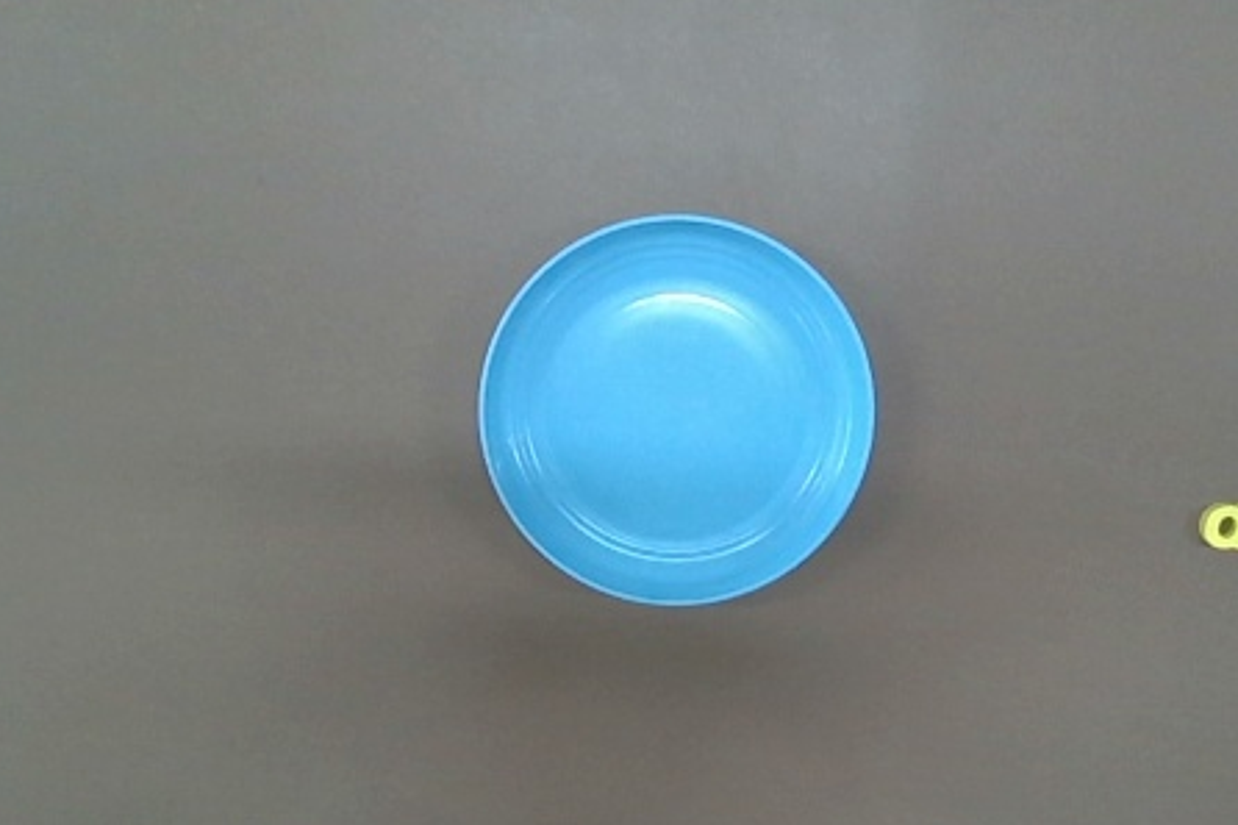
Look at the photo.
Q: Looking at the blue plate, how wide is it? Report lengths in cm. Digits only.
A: 19.5
